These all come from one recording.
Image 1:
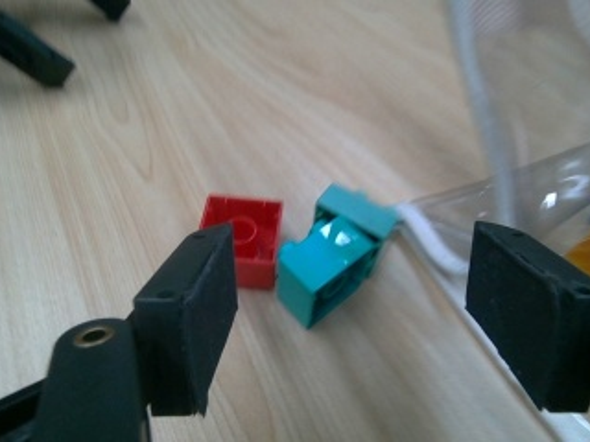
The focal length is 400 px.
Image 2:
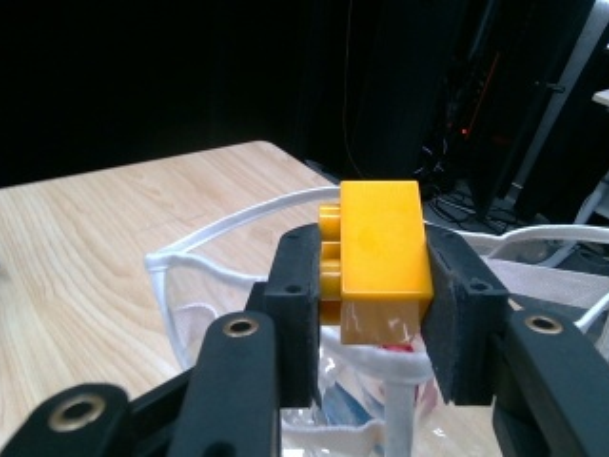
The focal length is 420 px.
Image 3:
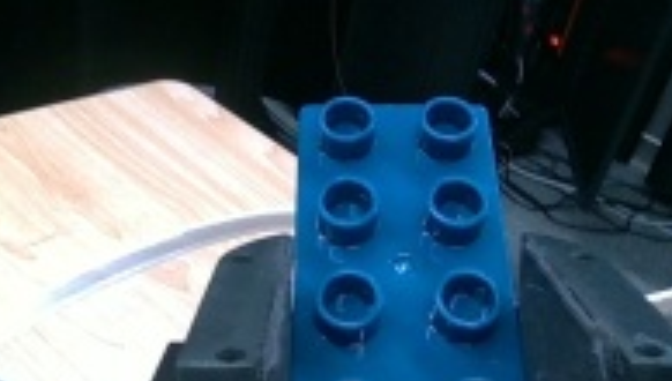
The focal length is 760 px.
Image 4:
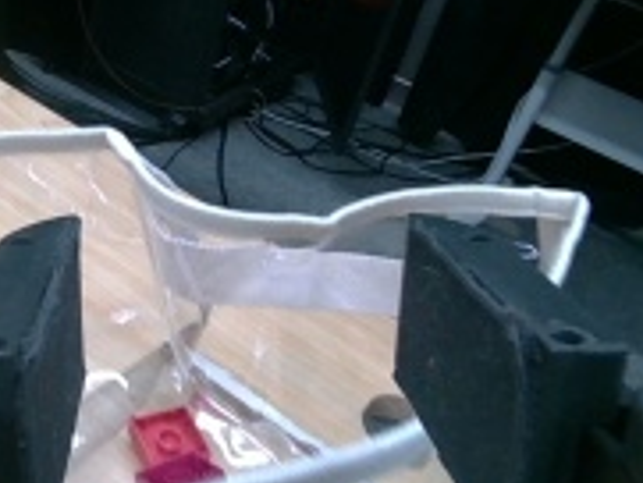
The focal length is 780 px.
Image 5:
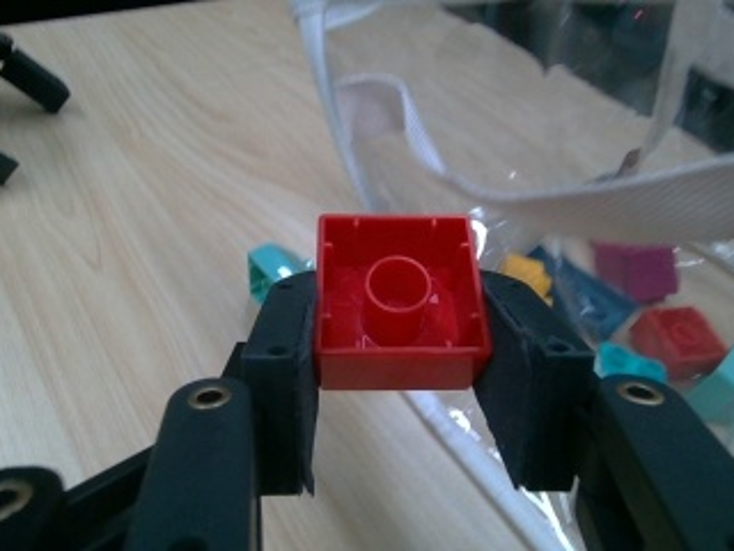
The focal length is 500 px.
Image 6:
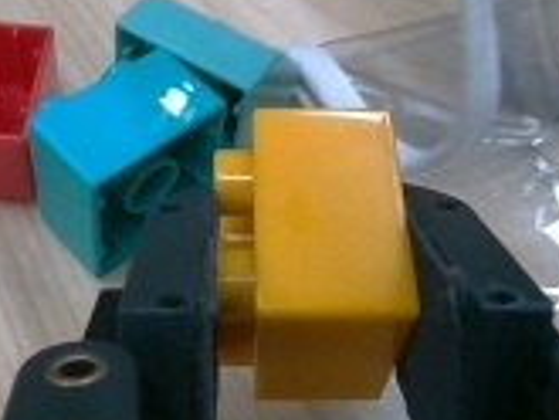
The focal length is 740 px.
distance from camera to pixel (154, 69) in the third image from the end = 168.1 centimetres
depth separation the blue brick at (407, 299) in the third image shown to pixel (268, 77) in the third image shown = 170.4 centimetres
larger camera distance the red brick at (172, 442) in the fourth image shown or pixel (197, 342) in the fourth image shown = pixel (197, 342) in the fourth image shown
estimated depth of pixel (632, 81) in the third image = 163.5 centimetres
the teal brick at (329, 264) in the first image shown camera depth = 14.5 centimetres
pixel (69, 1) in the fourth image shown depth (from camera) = 157.3 centimetres
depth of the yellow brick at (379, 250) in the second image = 9.5 centimetres
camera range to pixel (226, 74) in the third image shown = 176.0 centimetres
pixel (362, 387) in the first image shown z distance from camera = 14.7 centimetres
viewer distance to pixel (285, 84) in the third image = 180.3 centimetres
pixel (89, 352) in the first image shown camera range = 6.2 centimetres
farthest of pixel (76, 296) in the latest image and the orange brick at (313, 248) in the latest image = pixel (76, 296) in the latest image
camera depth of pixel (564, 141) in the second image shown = 171.1 centimetres
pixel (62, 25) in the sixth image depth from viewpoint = 18.5 centimetres
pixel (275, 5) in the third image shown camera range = 167.9 centimetres
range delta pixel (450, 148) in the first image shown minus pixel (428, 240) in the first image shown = 5.6 centimetres
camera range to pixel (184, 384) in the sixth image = 7.3 centimetres
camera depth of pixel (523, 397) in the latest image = 7.6 centimetres
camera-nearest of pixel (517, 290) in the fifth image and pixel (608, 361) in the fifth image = pixel (517, 290) in the fifth image
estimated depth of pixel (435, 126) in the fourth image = 214.6 centimetres
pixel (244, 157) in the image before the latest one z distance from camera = 34.2 centimetres
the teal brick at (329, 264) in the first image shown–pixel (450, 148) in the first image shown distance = 13.4 centimetres
